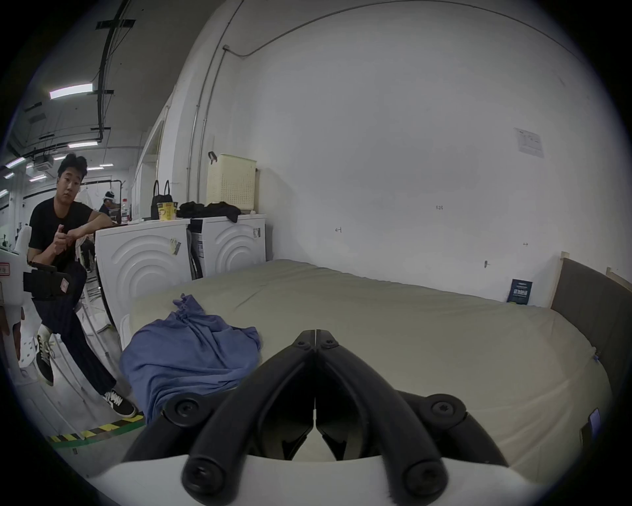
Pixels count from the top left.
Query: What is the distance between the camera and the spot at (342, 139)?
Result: 114.1cm from the camera.
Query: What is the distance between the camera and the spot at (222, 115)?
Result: 165.1cm from the camera.
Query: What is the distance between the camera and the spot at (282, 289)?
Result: 87.5cm from the camera.
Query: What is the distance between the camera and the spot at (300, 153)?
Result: 133.9cm from the camera.
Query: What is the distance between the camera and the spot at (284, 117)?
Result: 136.2cm from the camera.
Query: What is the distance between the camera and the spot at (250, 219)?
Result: 132.2cm from the camera.
